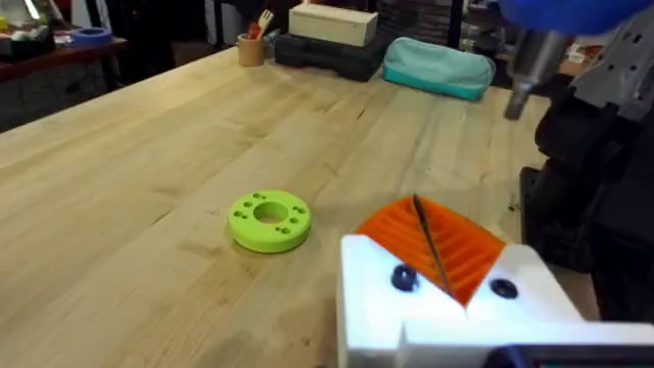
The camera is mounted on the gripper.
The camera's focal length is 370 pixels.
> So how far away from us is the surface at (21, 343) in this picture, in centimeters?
31.6 centimeters.
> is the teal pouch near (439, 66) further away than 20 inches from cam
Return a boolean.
True
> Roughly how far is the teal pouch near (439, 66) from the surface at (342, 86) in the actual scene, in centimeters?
23.5 centimeters.
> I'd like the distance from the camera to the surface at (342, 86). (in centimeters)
87.4 centimeters.
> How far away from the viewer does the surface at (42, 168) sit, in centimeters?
51.9 centimeters.
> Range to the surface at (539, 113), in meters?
0.837 meters.
